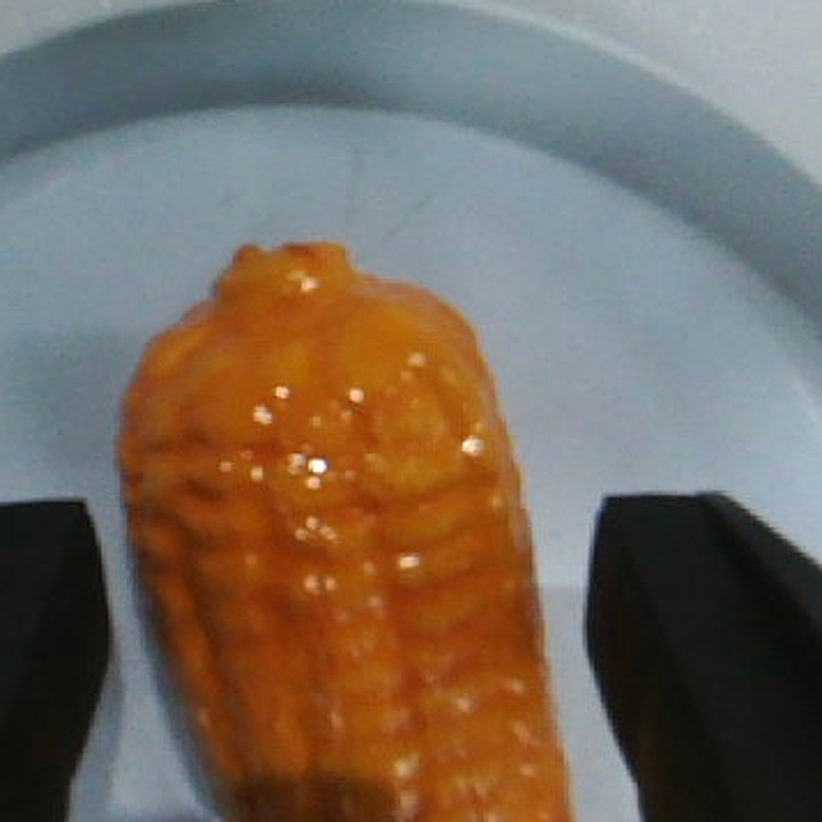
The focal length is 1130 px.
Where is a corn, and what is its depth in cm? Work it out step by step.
Location: (323, 484)
Opposite edges: (149, 593), (529, 533)
Apparent size = √((529 − 149)² + (593 − 533)²) = 385 px
Actual size ≈ 4.2 cm
Depth = focal length × actual size ÷ apparent size = 1130 × 4.2 ÷ 385 = 12.3 cm
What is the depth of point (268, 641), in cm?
11.5
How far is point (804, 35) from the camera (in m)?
0.148
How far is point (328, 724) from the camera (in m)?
0.115
